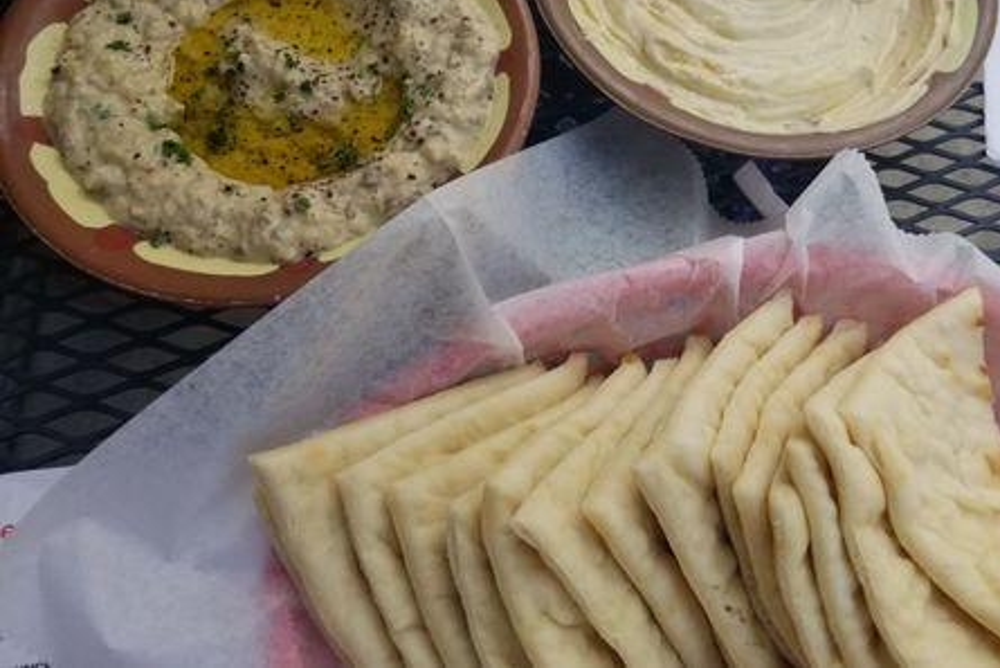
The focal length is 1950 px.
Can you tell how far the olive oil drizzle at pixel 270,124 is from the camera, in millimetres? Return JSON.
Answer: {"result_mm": 601}
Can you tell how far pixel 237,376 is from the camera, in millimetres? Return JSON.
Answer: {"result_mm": 517}
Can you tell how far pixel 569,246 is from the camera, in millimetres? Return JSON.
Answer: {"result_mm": 575}
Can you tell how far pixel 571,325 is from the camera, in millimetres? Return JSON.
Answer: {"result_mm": 535}
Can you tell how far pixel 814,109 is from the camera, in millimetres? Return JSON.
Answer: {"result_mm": 603}
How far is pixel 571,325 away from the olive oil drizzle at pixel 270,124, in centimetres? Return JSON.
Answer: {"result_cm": 13.2}
